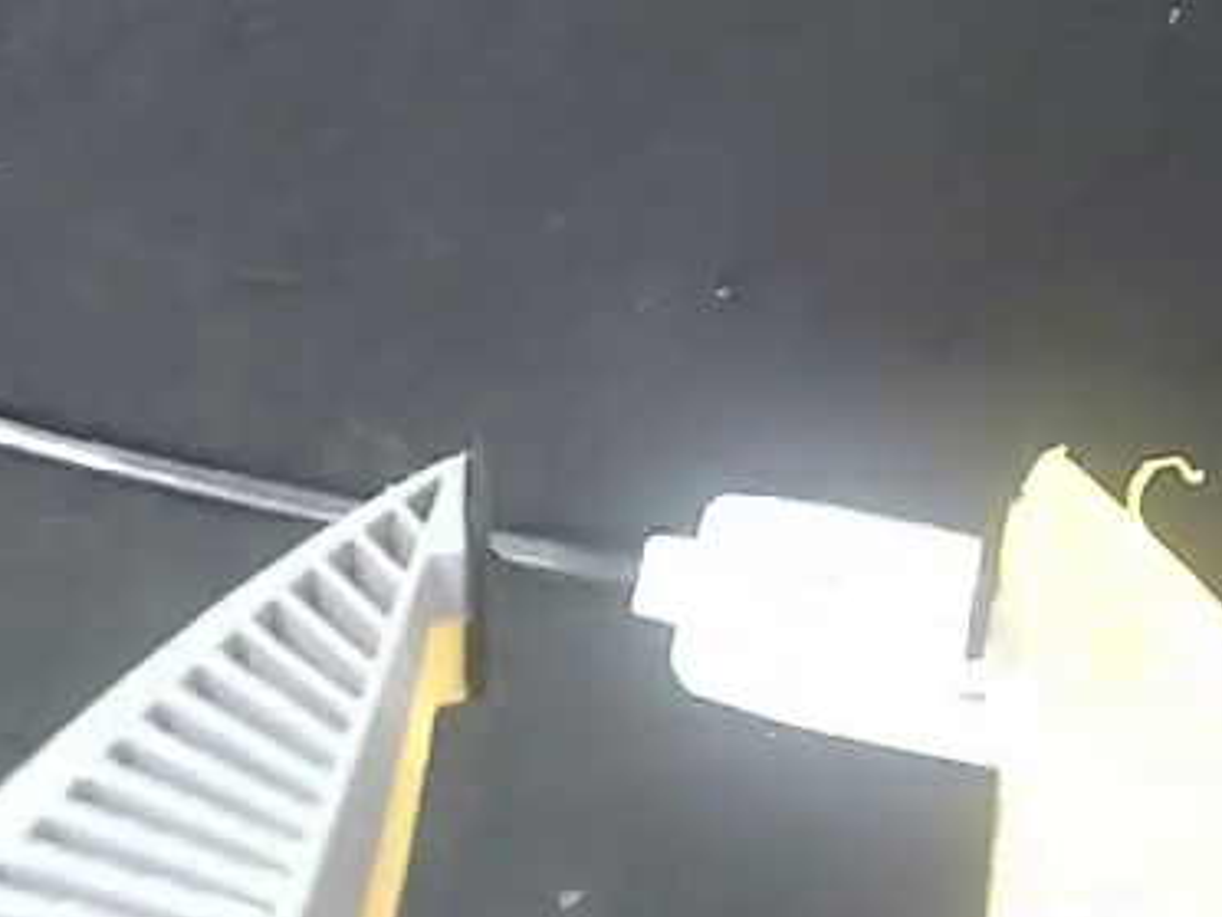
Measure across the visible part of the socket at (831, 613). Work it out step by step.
True span ~ 3.0 cm
Endpoints: (808, 729), (852, 510)
Apparent span = sqrt((852 - 808)**2 + (729 - 510)**2) = 223 px
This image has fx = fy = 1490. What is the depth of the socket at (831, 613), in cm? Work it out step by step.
Depth = focal length * true span / apparent span = 1490 * 3.0 / 223 = 20.0 cm
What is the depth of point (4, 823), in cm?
8.1
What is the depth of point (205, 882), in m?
0.079
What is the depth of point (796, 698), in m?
0.201
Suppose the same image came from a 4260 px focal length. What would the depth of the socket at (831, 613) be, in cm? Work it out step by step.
Depth = focal length * true span / apparent span = 4260 * 3.0 / 223 = 57.3 cm
